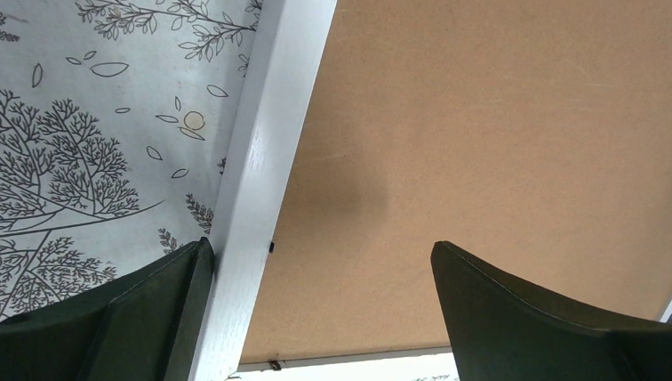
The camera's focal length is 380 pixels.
**Question:** What's the range from the camera to the point at [260, 217]?
Options: 0.246 meters | 0.149 meters
**Answer:** 0.149 meters

**Question:** Find out if the point at [85, 181] is farther than 0.21 meters from the camera
Options: Yes | No
**Answer:** No

**Question:** Determine the distance from the point at [392, 289] to the point at [85, 181].
Options: 0.150 meters | 0.318 meters | 0.675 meters | 1.433 meters
**Answer:** 0.150 meters

**Question:** Depth reading at the point at [556, 277]?
Options: 0.533 meters | 0.125 meters | 0.061 meters | 0.259 meters
**Answer:** 0.259 meters

